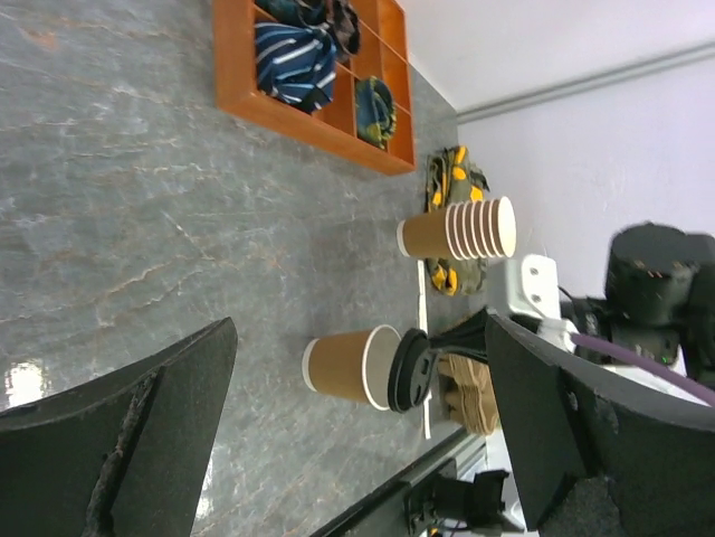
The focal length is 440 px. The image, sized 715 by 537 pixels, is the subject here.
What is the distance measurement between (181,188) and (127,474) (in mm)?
336

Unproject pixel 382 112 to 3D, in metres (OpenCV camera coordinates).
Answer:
(0.025, -0.212, 0.589)

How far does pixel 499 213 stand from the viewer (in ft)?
2.027

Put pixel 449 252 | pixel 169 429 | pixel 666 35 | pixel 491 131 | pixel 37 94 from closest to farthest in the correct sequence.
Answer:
pixel 169 429 < pixel 37 94 < pixel 449 252 < pixel 666 35 < pixel 491 131

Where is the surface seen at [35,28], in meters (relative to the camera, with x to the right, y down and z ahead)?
(-0.221, -0.162, 0.292)

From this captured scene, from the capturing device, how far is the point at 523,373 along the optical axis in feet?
0.372

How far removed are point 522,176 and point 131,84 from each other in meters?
0.848

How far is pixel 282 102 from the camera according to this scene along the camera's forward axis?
0.428 m

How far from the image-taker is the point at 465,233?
2.103ft

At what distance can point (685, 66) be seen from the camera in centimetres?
84.0

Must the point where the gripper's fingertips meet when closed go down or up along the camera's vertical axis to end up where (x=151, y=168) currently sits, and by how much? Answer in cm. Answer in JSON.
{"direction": "up", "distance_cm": 10.2}

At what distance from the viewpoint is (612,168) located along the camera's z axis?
2.950ft

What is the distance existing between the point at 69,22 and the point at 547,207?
899 mm

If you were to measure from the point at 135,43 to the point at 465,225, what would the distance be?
0.456 meters

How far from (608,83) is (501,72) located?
0.229 metres

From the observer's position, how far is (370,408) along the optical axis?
23.67 inches

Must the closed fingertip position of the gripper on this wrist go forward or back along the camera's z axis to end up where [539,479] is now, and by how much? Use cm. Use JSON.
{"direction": "back", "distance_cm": 4.5}

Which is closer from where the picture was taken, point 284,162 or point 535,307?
point 535,307

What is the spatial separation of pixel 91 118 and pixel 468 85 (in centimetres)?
80.4

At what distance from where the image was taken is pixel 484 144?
1.040 meters

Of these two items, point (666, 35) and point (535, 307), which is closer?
point (535, 307)

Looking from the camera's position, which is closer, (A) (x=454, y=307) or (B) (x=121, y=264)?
(B) (x=121, y=264)

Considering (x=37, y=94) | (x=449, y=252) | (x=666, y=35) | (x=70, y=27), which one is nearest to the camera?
(x=37, y=94)

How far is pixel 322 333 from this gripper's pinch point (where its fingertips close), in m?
0.385

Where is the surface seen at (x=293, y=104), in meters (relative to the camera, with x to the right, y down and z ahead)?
(-0.073, -0.170, 0.448)

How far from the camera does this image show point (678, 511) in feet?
0.202

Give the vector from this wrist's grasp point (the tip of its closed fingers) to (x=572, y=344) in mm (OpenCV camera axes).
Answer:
(141, 31, 143)
